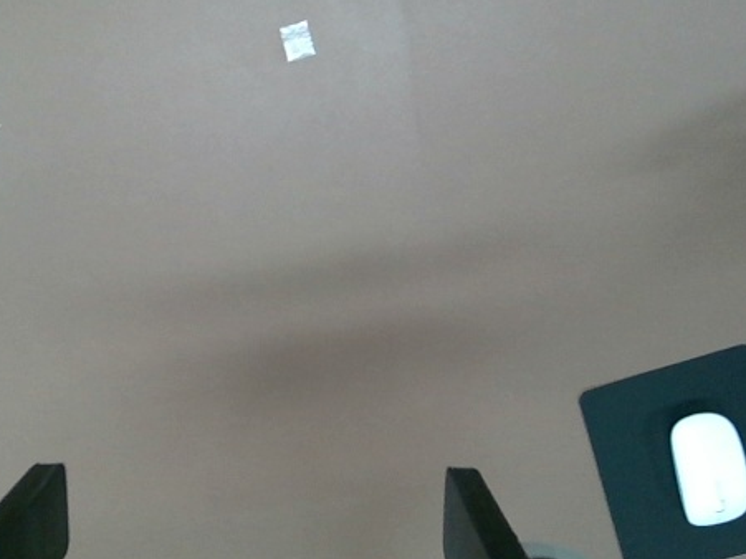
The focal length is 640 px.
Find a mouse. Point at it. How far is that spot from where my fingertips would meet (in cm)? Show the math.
Where the fingertips would meet: pixel (257, 481), depth: about 16.4 cm
Mouse: pixel (707, 442), depth: about 57.6 cm
Ahead = object depth - fingertip depth = 57.6 - 16.4 = 41.2 cm
Right of the fingertips: about 38.1 cm
Down from the fingertips: about 12.2 cm
Distance = sqrt(ahead^2 + right^2 + down^2) = sqrt(41.2^2 + 38.1^2 + 12.2^2) = 57.4 cm
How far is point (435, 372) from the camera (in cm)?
59.5
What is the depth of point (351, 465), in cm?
61.4
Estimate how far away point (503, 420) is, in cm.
59.9
